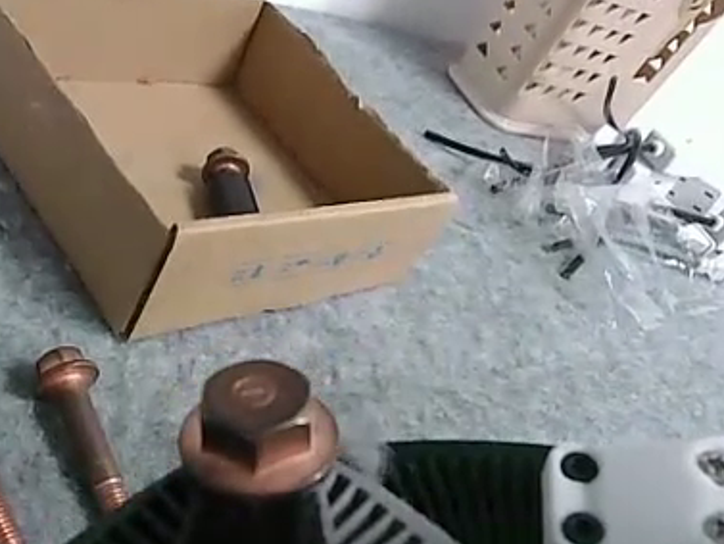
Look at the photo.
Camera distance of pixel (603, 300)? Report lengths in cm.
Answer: 47.4 cm
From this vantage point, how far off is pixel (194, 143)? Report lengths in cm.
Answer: 39.4 cm
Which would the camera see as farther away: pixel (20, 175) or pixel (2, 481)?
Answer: Pixel (20, 175)
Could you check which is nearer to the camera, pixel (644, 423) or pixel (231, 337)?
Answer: Pixel (231, 337)
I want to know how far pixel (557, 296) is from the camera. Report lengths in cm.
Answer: 45.4 cm
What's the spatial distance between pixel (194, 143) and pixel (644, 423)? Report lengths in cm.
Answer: 24.3 cm
